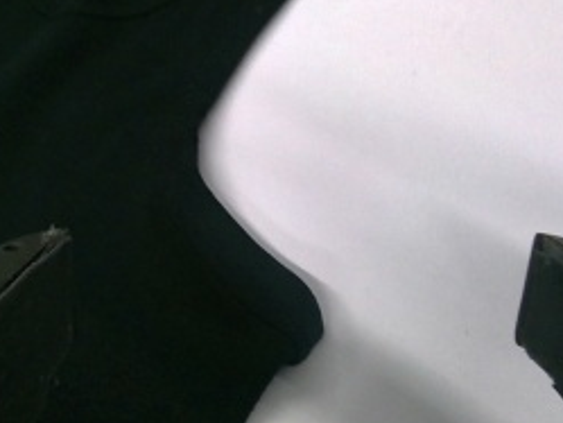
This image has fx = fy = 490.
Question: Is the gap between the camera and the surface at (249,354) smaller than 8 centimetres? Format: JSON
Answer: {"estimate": false}

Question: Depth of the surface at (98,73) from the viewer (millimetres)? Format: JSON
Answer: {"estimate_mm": 205}

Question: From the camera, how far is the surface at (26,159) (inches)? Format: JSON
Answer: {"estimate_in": 7}

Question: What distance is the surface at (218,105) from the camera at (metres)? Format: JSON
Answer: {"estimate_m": 0.19}

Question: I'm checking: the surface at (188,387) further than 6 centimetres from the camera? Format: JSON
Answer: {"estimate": true}

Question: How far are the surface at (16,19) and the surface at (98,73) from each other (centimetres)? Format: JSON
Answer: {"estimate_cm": 7}

